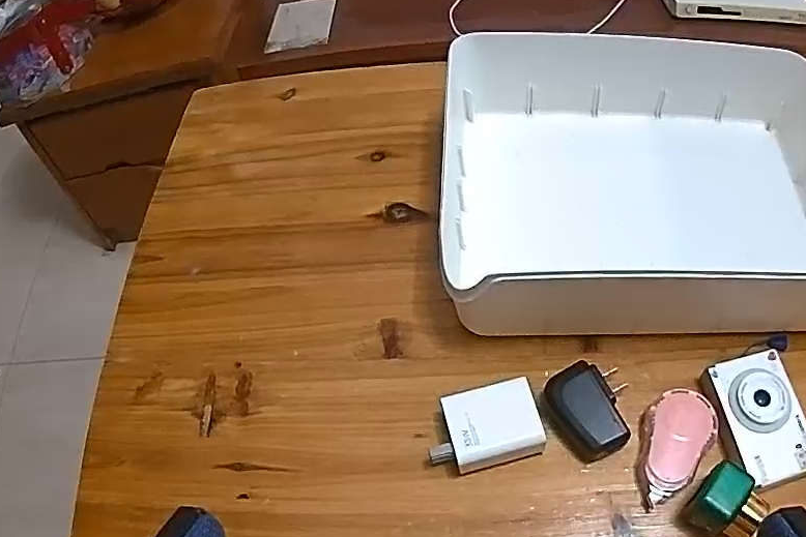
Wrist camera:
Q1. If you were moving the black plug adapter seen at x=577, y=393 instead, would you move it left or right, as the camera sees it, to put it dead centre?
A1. Left

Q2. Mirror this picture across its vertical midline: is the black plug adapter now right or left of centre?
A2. Left

